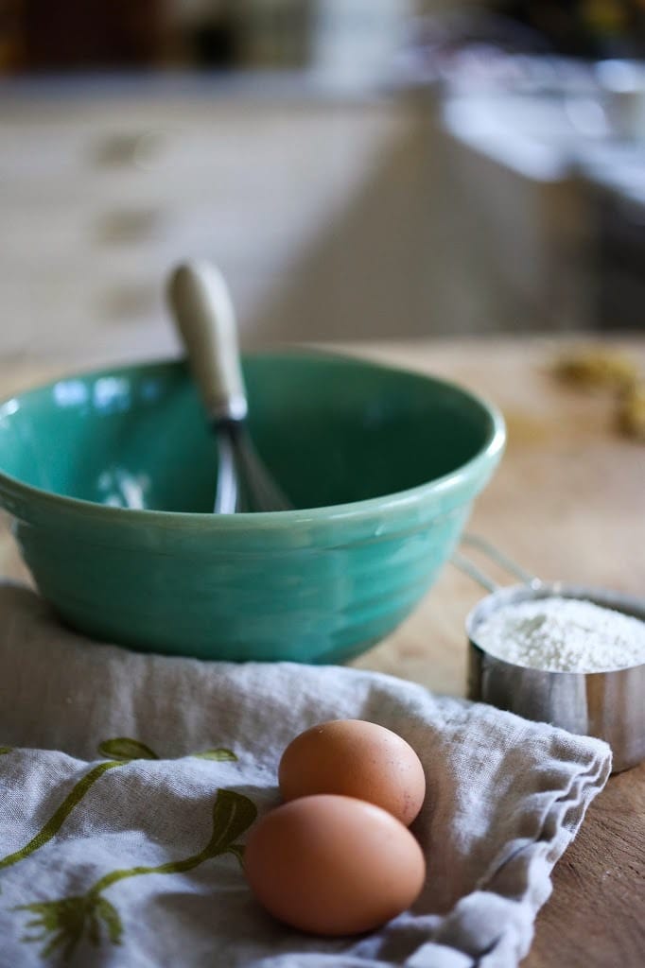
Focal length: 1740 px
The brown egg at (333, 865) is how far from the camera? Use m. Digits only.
0.541
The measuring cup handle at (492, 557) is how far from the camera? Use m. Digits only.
0.801
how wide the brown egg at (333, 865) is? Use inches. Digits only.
1.7
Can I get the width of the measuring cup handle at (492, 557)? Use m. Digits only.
0.017
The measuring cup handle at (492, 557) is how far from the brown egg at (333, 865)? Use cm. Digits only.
28.4
